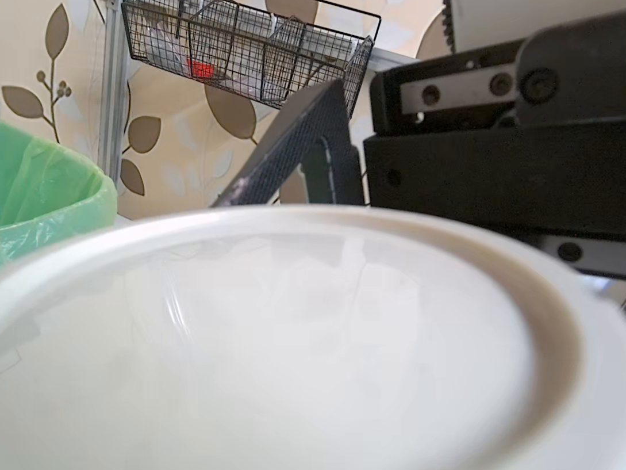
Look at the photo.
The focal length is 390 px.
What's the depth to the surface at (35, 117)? It's about 63.5 centimeters away.
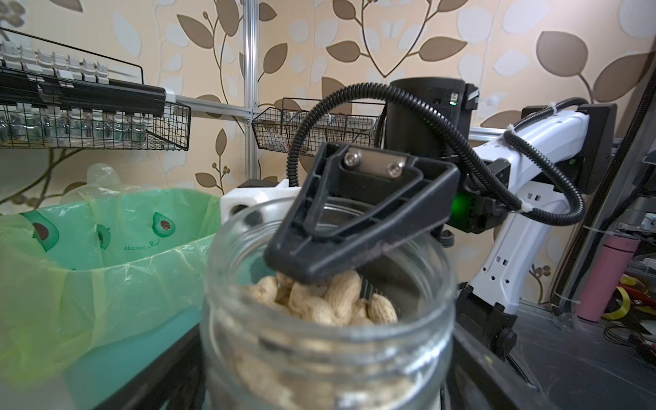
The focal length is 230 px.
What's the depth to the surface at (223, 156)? It's about 79.6 centimeters away.
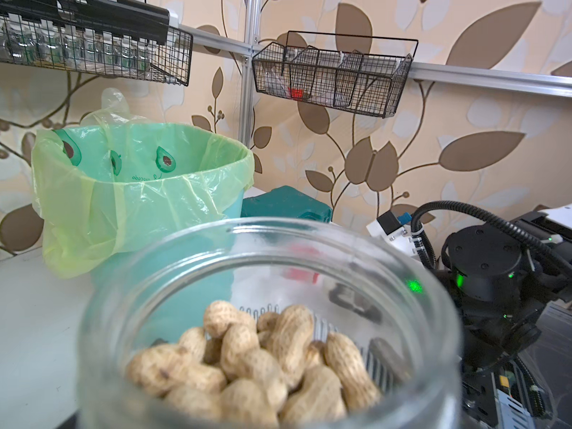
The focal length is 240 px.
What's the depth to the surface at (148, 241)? It's about 22.0 centimeters away.
